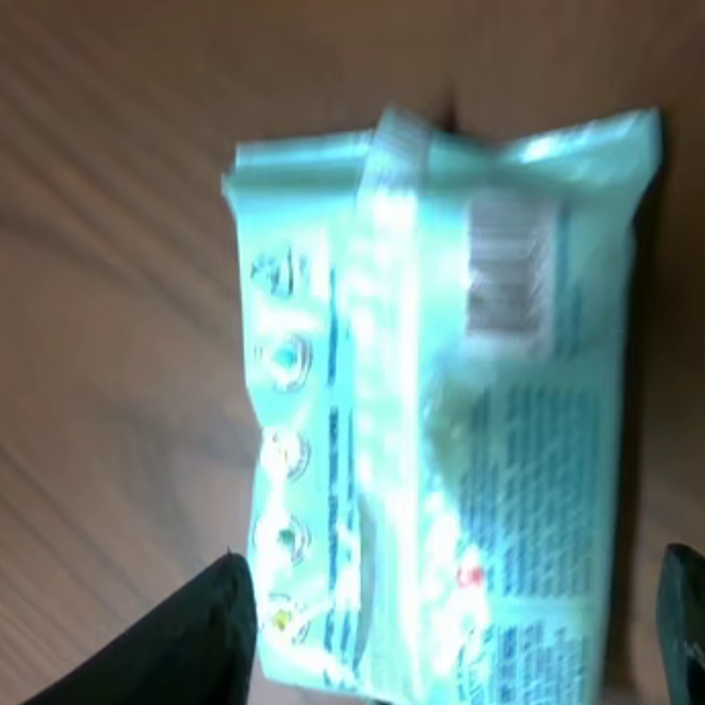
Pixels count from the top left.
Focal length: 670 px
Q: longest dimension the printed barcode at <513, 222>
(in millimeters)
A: 28
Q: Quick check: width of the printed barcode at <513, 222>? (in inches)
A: 0.6
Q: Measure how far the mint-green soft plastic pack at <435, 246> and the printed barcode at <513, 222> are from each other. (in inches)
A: 0.6
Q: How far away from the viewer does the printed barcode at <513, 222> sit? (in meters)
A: 0.120
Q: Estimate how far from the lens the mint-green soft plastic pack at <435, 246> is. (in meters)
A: 0.122
